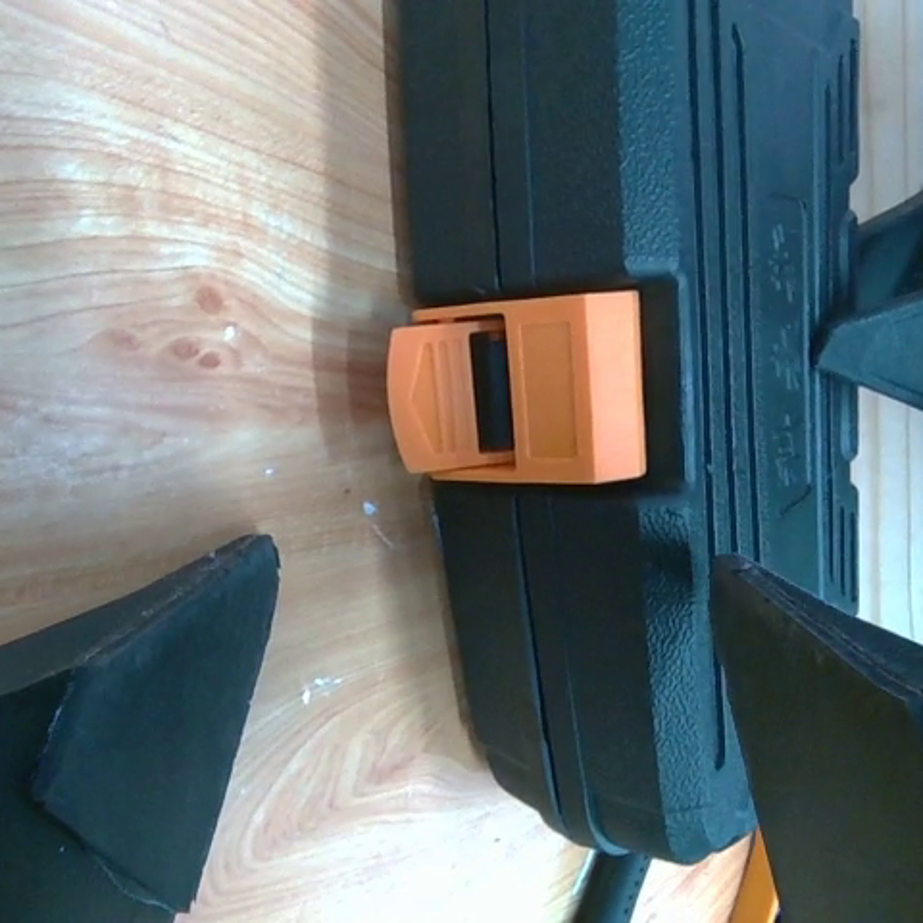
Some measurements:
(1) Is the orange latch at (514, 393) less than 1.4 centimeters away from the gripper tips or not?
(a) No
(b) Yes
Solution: (a)
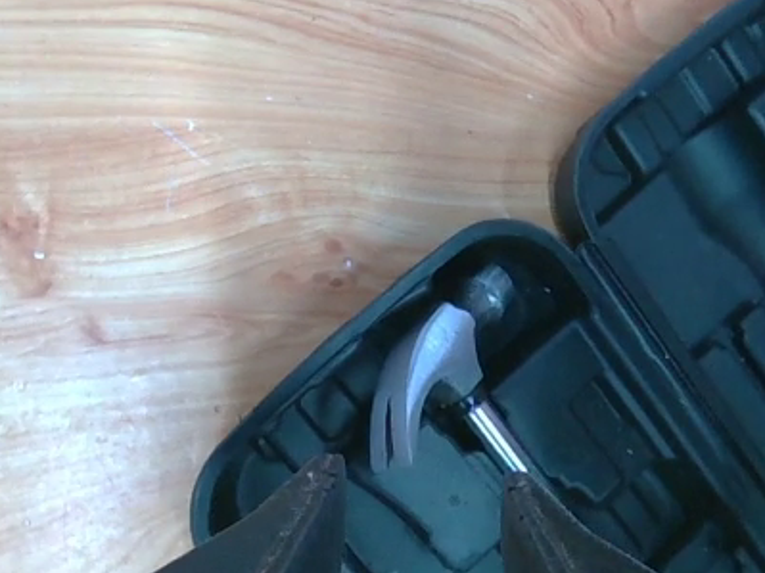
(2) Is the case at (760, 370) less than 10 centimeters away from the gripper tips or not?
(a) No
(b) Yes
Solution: (a)
